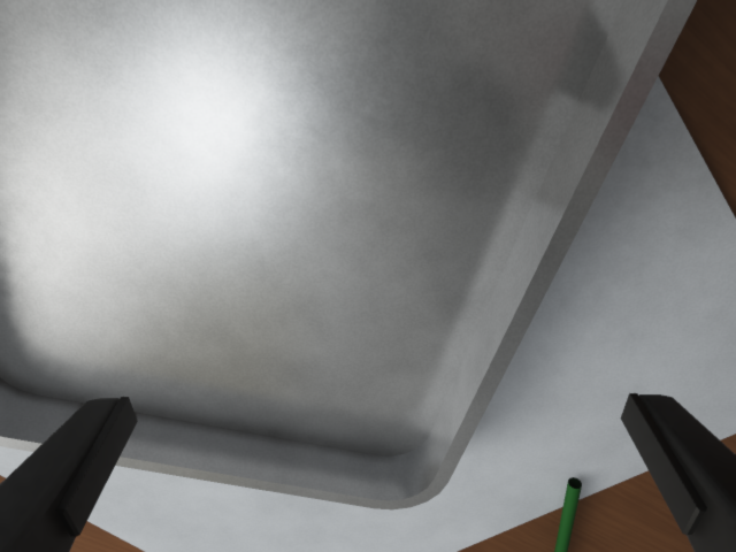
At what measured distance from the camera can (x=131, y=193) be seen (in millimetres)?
148

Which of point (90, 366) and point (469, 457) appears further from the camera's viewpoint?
point (469, 457)

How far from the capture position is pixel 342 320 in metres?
0.17

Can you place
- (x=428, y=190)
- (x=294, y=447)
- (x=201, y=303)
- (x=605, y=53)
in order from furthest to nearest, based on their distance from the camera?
1. (x=294, y=447)
2. (x=201, y=303)
3. (x=428, y=190)
4. (x=605, y=53)

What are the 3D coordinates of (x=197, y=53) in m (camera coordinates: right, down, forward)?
(-0.043, -0.056, 0.127)

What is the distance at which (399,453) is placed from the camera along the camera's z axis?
20.6 cm

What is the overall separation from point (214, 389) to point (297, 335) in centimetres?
4.2

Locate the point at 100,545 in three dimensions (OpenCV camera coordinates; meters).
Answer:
(-0.135, 0.136, 0.256)

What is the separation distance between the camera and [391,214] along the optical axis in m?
0.15

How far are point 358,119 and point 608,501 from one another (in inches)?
7.97

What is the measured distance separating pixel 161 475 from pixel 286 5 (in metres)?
0.20

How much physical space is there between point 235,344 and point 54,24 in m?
0.10

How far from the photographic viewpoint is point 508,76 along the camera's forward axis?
129 millimetres

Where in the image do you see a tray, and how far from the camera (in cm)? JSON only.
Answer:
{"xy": [298, 220], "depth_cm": 15.2}

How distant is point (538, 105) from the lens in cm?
13.2

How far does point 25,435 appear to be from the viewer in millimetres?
179

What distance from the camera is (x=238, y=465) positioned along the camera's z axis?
0.19 meters

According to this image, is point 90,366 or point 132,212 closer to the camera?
point 132,212
